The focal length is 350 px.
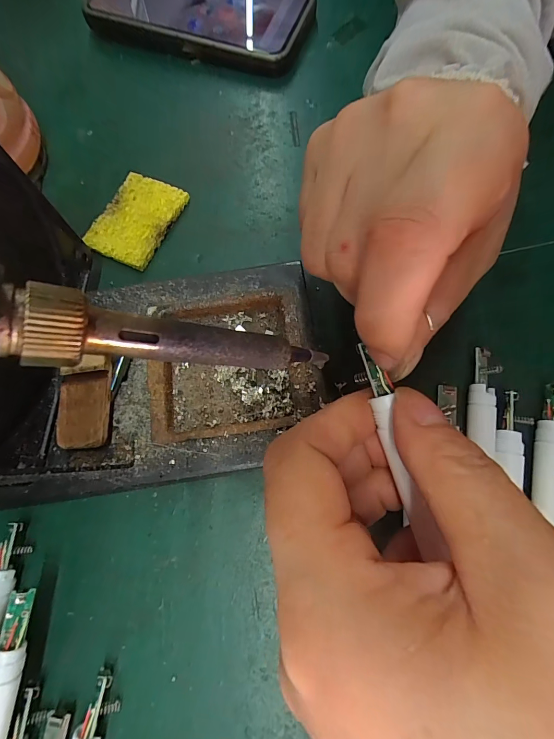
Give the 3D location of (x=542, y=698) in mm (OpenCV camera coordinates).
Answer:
(42, 51, 59)

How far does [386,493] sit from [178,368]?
11.2cm

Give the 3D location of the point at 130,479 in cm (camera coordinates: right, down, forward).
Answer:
(-6.6, 4.9, 15.8)

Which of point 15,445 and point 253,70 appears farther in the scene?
point 253,70

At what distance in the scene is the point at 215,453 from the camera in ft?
0.53

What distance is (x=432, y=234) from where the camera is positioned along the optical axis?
82mm

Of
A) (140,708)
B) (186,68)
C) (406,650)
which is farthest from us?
(186,68)

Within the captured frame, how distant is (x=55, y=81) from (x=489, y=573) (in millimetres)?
359

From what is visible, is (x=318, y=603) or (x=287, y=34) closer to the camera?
(x=318, y=603)

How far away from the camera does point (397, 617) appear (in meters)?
0.07

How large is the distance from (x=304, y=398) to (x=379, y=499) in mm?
55

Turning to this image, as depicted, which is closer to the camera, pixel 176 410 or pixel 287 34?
pixel 176 410

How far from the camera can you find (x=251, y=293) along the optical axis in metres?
0.18

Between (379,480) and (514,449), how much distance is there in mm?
75

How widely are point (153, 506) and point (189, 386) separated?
0.190ft

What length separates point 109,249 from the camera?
19.5cm

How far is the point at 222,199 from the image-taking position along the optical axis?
210mm

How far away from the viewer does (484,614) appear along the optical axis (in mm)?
69

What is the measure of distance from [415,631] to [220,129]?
264mm

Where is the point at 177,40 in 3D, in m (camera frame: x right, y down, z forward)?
(-0.068, -0.225, 0.229)

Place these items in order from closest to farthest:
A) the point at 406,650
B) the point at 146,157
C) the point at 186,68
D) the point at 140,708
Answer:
the point at 406,650 → the point at 140,708 → the point at 146,157 → the point at 186,68

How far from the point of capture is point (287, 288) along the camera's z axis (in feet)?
0.59

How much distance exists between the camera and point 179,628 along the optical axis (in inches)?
6.05
